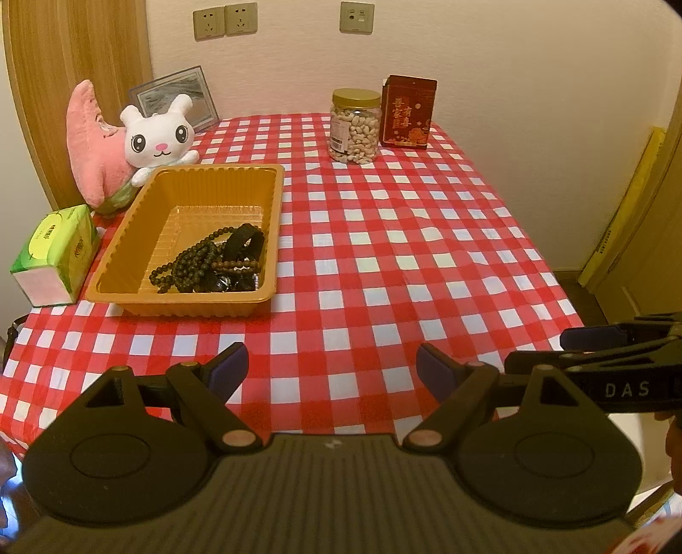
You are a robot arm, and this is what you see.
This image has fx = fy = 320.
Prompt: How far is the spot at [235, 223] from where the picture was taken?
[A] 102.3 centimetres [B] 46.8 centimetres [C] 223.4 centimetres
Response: B

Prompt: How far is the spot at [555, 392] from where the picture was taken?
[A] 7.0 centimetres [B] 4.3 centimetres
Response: A

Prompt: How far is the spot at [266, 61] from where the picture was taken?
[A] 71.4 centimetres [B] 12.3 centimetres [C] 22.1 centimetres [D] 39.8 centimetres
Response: A

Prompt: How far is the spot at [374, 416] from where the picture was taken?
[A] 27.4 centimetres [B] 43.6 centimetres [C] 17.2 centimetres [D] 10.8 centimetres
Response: A

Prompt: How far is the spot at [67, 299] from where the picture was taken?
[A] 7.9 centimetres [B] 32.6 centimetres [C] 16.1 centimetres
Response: B

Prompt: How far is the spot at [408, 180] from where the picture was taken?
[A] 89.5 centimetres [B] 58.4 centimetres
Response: B

